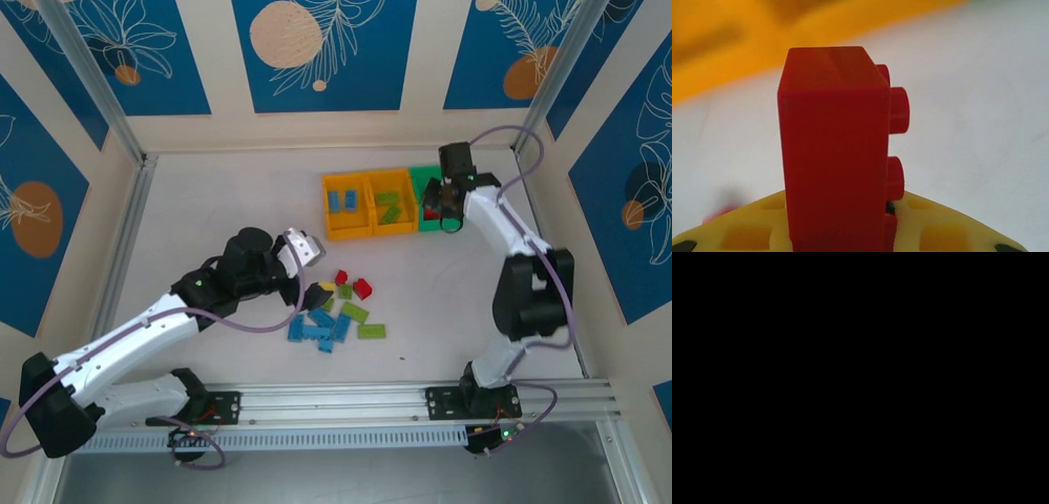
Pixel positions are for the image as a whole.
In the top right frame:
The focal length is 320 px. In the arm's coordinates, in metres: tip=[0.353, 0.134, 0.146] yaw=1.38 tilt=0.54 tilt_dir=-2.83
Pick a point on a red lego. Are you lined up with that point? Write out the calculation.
Red lego: at (834, 158)
Spot straight below the gripper: (897, 142)
Offset right in the image ≈ 0.008 m, after correcting for the viewing angle (in raw pixels, the point is left of the landing spot)
Offset up in the image ≈ 0.022 m, after correcting for the viewing angle (in raw pixels, the point is below the landing spot)
Image right, in the arm's axes = (cos(yaw), sin(yaw)) = (cos(1.38), sin(1.38)) = (0.190, 0.982)
Image up, in the arm's axes = (-sin(yaw), cos(yaw)) = (-0.982, 0.190)
Move = offset right * image right + offset up * image up = 0.008 * (0.190, 0.982) + 0.022 * (-0.982, 0.190) = (-0.020, 0.012) m
Target = tip + move = (0.353, 0.134) + (-0.020, 0.012) = (0.333, 0.146) m
Distance to move = sqrt((-0.020)^2 + 0.012^2) = 0.023 m
Lined up (within 0.02 m)? 0.023 >= 0.02, so no
